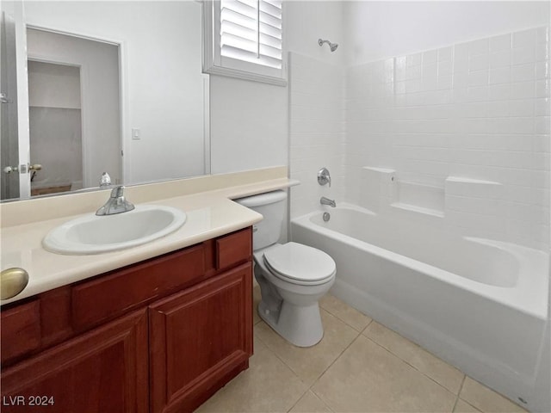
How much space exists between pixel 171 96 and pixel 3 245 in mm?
971

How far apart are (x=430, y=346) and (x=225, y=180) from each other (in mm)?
1489

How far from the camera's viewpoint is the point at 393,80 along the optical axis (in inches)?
85.5

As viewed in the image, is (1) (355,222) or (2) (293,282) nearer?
(2) (293,282)

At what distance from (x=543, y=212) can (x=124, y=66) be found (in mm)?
2425

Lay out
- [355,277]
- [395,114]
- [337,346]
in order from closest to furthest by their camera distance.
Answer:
[337,346] < [355,277] < [395,114]

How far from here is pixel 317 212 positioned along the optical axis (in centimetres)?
234

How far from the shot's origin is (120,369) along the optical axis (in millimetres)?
870

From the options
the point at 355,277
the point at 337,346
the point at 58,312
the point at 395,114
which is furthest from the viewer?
the point at 395,114

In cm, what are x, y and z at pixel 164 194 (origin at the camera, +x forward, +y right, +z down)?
(145, -59, -6)

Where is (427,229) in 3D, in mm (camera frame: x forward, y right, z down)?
(2090, 1157, 174)

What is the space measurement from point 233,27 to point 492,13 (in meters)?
1.60

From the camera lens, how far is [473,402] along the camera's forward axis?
121 centimetres

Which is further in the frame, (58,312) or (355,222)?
(355,222)

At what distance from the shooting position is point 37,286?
66 centimetres

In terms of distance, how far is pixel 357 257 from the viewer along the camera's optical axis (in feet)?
5.87

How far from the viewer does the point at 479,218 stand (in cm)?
183

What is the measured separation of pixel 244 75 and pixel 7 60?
43.1 inches

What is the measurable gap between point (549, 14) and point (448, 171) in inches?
38.3

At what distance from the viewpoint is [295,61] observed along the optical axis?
2049mm

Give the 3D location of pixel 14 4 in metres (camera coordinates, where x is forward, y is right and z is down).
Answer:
(1.05, -1.00, -0.77)

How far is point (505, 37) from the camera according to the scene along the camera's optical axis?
1656 mm

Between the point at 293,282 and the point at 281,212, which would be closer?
the point at 293,282
